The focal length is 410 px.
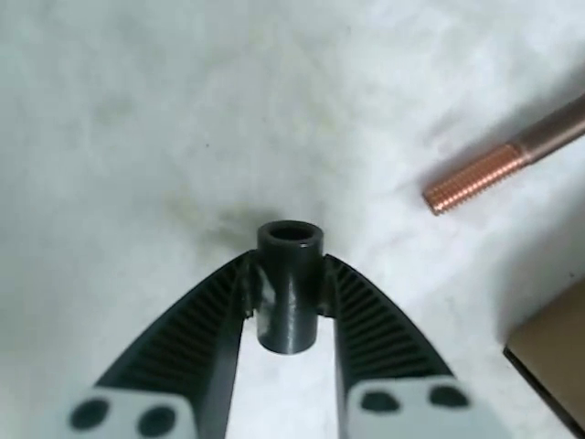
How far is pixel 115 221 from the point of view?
144mm

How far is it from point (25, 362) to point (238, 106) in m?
0.13

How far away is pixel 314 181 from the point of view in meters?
0.14

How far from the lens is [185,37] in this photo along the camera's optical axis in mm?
126

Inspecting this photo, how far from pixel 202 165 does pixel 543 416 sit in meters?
0.17

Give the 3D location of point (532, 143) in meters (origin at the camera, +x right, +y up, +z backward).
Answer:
(0.074, 0.024, -0.132)

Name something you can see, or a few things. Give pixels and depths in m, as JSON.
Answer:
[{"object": "black sleeve", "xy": [290, 293], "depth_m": 0.124}, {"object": "bolt", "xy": [475, 178], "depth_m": 0.136}]

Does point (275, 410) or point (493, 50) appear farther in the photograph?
point (275, 410)

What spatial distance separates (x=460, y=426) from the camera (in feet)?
0.24

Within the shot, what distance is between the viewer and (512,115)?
137mm

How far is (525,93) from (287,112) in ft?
0.26

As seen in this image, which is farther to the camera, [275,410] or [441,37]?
[275,410]

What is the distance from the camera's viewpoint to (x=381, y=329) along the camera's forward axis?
0.334 ft

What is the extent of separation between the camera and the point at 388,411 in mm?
77

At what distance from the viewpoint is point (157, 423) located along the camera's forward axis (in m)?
0.07

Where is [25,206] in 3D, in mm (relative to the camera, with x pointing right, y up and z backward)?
(-93, 5, -139)

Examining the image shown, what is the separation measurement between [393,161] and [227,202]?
0.06m
